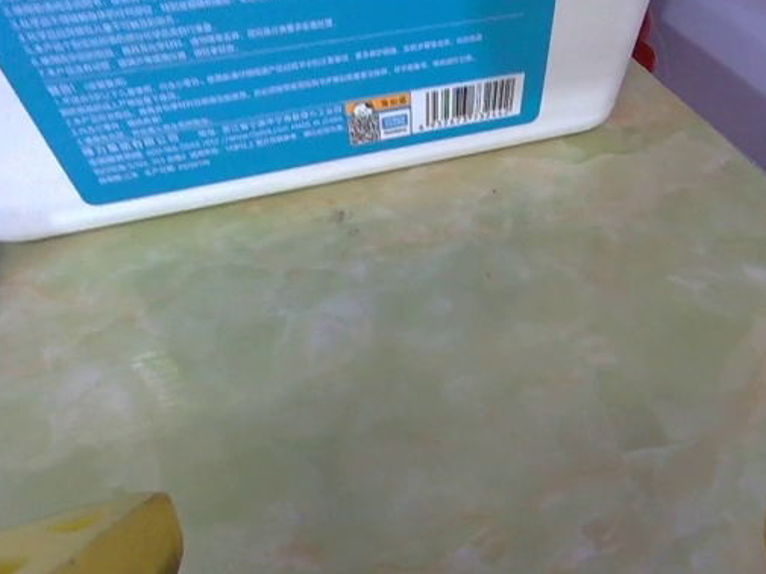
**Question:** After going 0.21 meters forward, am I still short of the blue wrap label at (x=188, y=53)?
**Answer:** No

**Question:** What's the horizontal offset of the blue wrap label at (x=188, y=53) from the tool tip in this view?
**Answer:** Left by 9 centimeters

